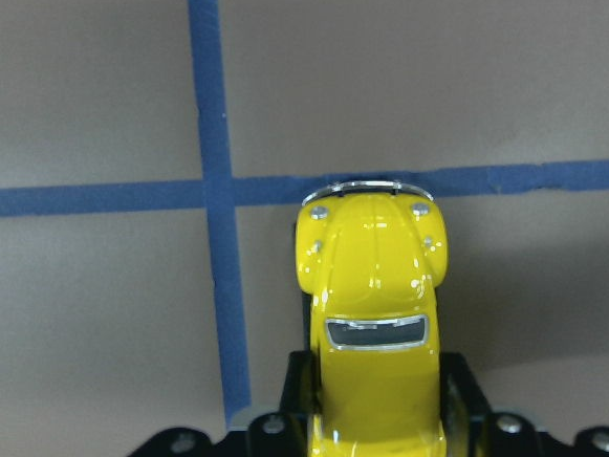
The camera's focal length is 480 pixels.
Can you tell me the distance from the gripper's fingers to the yellow beetle car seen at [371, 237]? 52 millimetres.
